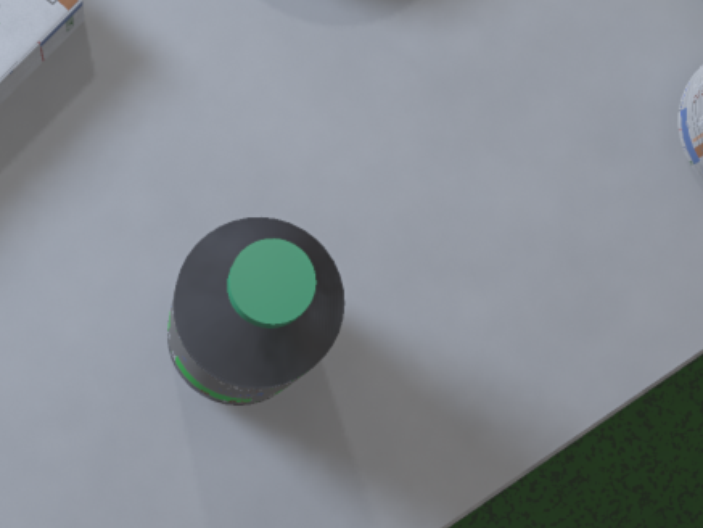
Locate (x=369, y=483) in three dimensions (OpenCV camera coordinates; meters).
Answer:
(0.008, 0.101, 0.702)

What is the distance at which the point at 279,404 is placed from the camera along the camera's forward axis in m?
0.702

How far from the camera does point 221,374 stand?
57.8cm

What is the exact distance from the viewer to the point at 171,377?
0.697m

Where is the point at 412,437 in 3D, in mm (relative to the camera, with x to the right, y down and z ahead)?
(28, 80, 708)

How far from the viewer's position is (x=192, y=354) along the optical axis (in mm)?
585

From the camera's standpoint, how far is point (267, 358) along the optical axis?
0.567m

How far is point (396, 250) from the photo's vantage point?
721 mm

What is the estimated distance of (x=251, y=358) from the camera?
0.566 metres

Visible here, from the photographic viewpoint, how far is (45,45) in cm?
69.4

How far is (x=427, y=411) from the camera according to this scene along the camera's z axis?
0.711 m
